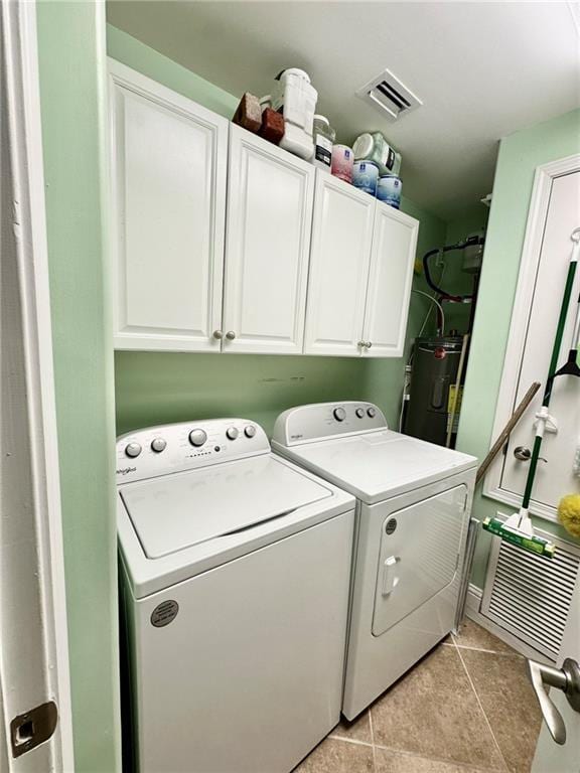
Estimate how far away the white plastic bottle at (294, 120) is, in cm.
125.5
